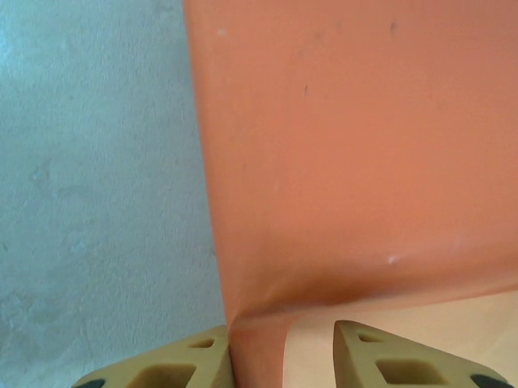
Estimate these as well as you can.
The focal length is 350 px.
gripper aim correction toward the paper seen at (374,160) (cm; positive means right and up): 3.5, 3.0
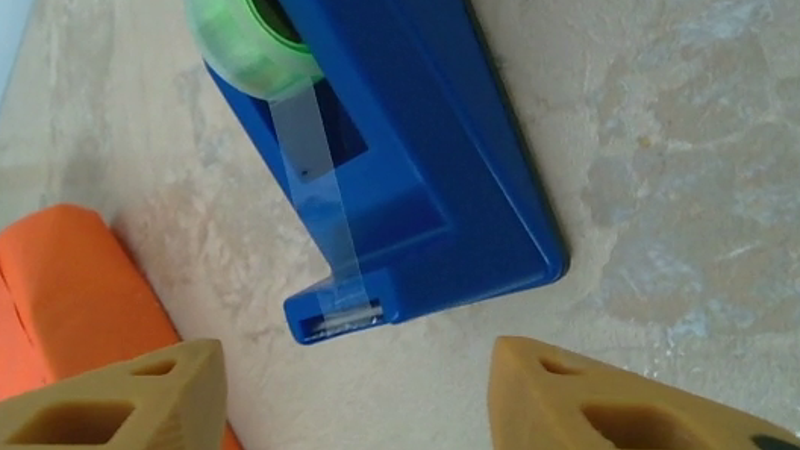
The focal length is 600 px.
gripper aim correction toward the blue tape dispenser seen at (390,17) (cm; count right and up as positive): 0.7, 3.2
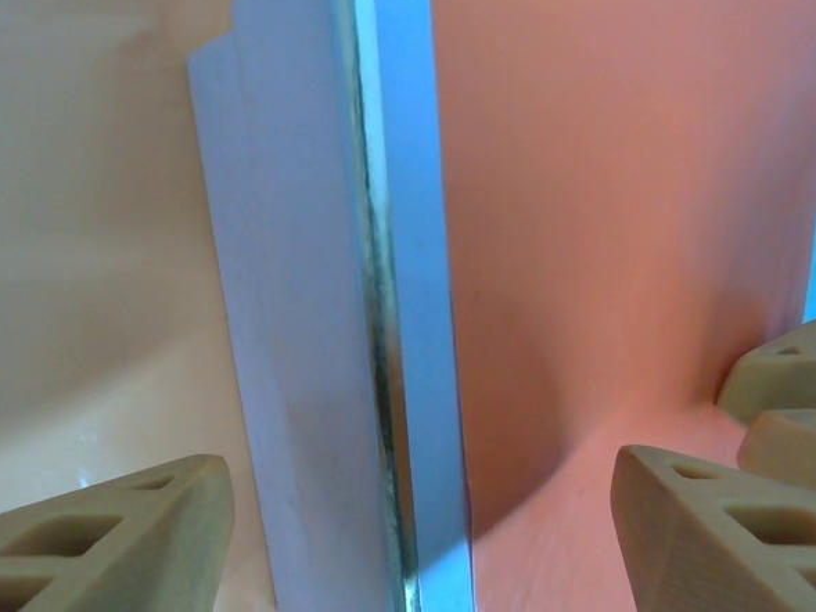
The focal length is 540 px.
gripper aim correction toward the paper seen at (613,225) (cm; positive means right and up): 3.5, 3.7
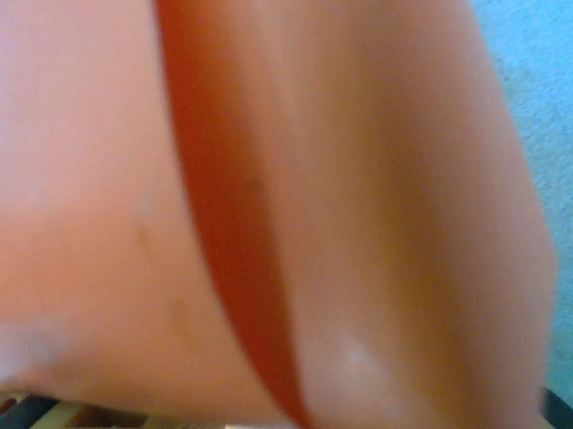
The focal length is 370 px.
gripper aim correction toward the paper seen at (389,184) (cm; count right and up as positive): 2.1, 3.8
